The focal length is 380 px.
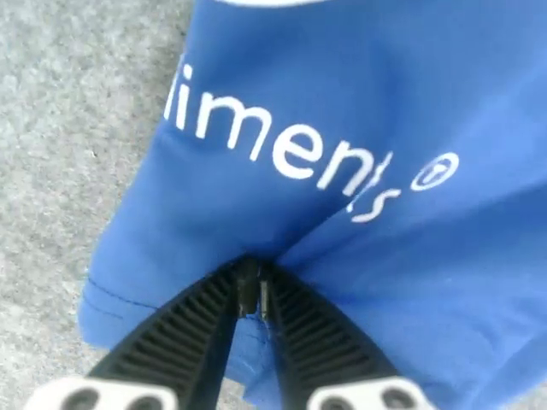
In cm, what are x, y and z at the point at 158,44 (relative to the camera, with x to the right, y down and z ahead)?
(-5.1, -6.6, 15.8)

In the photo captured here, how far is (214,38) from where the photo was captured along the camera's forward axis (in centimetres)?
11.8

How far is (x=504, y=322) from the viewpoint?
151 mm

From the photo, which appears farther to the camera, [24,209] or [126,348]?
[24,209]

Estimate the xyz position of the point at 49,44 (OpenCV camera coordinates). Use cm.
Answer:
(-9.7, -6.7, 16.0)

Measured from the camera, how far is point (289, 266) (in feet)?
0.486

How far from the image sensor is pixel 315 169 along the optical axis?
138mm

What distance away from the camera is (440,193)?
0.443 ft

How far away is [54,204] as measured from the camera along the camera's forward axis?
190mm

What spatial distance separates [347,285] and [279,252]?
30 mm

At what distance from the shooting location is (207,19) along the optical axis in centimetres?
11.7

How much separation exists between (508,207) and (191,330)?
11.6 centimetres

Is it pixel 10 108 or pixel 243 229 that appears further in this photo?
pixel 10 108

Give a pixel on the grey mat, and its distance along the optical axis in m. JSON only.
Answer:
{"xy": [51, 128], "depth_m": 0.174}

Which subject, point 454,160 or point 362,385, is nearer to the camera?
point 362,385

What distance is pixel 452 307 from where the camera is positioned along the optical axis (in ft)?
0.492

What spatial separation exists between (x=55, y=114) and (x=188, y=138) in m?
0.081

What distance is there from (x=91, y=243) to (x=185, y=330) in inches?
5.02
